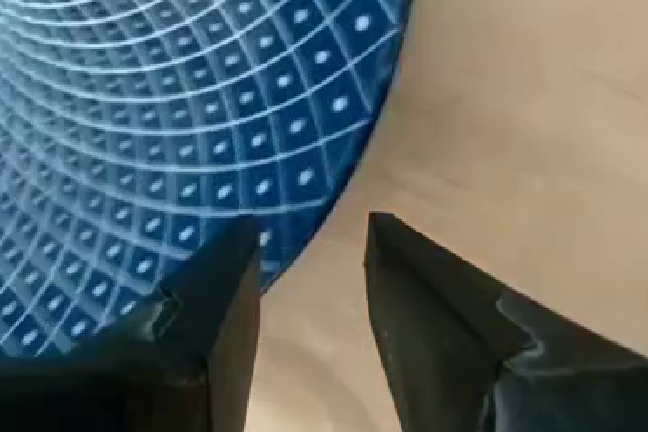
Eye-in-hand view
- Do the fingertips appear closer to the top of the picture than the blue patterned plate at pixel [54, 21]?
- No.
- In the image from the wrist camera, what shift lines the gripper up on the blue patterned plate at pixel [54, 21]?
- To point right at the blue patterned plate at pixel [54, 21], I need to shift 6.2 centimeters to the left and 3.4 centimeters up.
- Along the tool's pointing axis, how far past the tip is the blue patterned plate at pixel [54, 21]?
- Along where the gripper points, the separation between its tips and the blue patterned plate at pixel [54, 21] is 4.3 centimeters.
